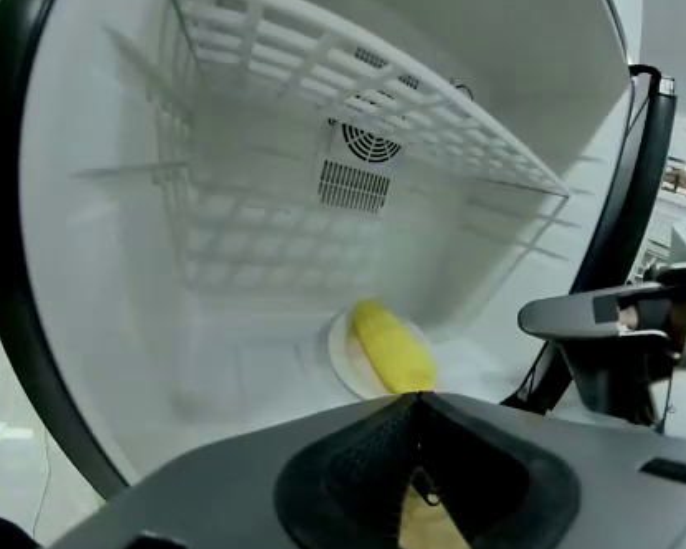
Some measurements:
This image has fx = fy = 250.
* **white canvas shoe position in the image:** not in view
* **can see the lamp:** nope
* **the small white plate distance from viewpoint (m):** 0.28
